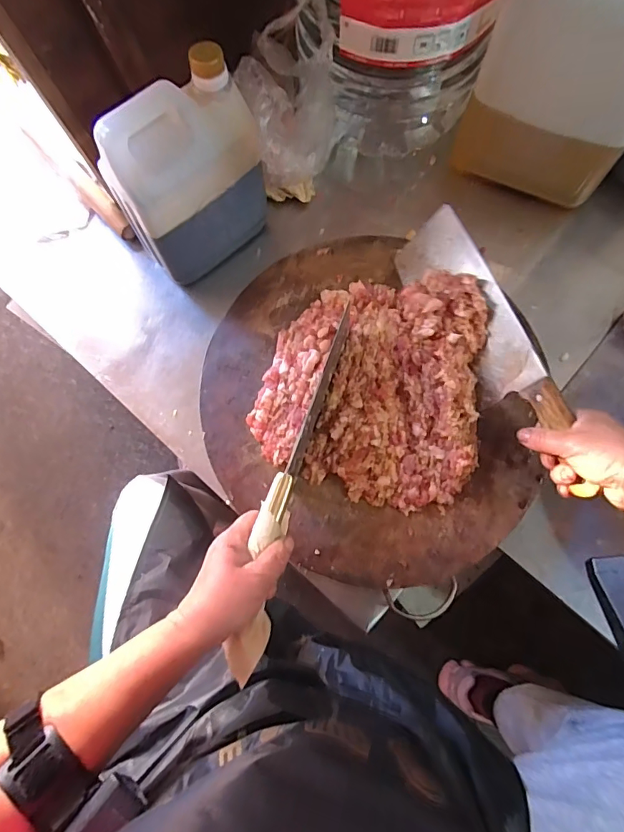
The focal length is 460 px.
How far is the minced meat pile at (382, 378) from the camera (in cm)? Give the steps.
Edge pixels: (246, 417), (478, 417)
True size: about 24.2 cm
Apparent size = 478 - 246 = 232 px
Depth = focal length * true size / apparent size = 460 * 24.2 / 232 = 48.0 cm
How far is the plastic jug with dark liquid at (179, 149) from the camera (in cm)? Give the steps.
Edge pixels: (143, 89), (239, 250)
True size: about 21.5 cm
Apparent size = sqrt((239 - 143)^2 + (250 - 89)^2) = 187 px
Depth = focal length * true size / apparent size = 460 * 21.5 / 187 = 52.9 cm
